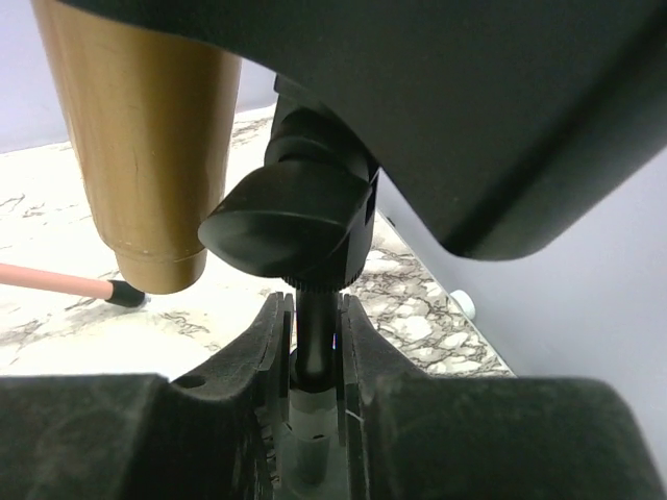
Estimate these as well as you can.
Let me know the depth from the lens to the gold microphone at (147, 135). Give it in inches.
2.9 inches
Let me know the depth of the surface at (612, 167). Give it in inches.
1.7 inches
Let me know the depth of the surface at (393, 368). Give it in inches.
3.2 inches
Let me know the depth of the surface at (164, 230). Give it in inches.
3.7 inches
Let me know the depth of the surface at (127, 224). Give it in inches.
3.6 inches
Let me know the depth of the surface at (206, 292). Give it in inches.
13.3 inches
